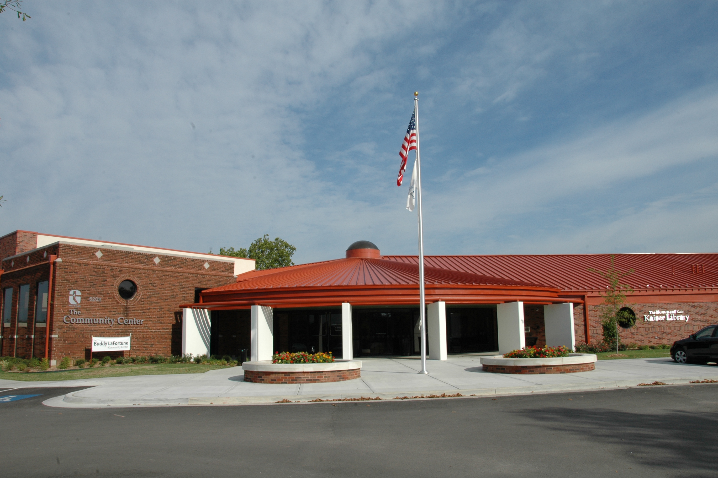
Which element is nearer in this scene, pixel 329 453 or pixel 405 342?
pixel 329 453

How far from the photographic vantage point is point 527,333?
27172 millimetres

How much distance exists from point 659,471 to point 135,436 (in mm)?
7509

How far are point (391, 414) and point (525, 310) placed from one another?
760 inches

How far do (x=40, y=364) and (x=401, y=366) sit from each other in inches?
592

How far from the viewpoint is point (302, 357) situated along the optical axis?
1534cm

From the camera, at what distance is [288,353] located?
605 inches

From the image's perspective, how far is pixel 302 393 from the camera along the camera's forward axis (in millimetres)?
12703

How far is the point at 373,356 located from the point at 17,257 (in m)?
19.1

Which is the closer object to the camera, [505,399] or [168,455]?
[168,455]

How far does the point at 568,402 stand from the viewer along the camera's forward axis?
423 inches

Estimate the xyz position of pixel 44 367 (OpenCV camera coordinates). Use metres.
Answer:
(-12.93, 5.29, 21.00)

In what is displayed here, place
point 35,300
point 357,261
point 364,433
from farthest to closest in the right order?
1. point 357,261
2. point 35,300
3. point 364,433

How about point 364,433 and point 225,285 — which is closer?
point 364,433

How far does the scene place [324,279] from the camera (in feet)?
75.2

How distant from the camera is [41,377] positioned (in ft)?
60.0

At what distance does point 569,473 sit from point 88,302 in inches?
891

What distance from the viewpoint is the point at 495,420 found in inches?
354

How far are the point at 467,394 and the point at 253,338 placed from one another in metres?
11.5

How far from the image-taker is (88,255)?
77.7 ft

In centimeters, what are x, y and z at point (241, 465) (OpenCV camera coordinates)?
(-149, 288, 651)

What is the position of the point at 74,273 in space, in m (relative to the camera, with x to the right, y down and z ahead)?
(-12.74, 1.56, 22.91)

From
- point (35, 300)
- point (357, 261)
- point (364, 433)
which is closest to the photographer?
point (364, 433)
